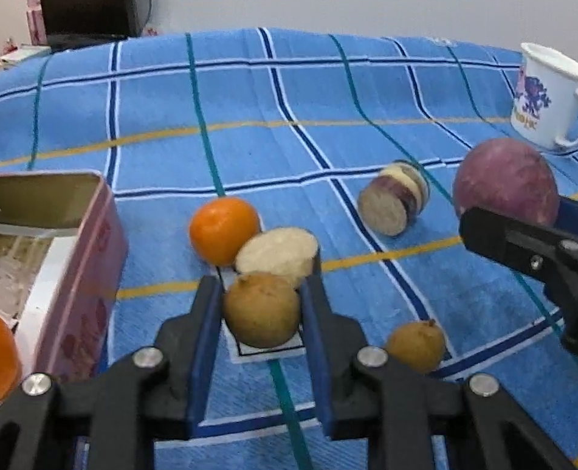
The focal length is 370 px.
depth from camera for the spot at pixel (x=329, y=79)
Use inches. Write numbers in words.
Fourteen inches
depth from camera for the orange located at (x=224, y=230)
Use inches. Write numbers in words.
Seven inches
depth from camera for the spot at pixel (x=512, y=0)
Use inches. Write numbers in words.
Thirty-five inches
depth from camera for the spot at pixel (x=147, y=326)
Use inches. Write numbers in words.
Seven inches
depth from camera for the spot at pixel (x=115, y=374)
Use inches. Write numbers in words.
Three inches
depth from camera for the spot at pixel (x=364, y=22)
Use inches. Write numbers in words.
Forty-six inches
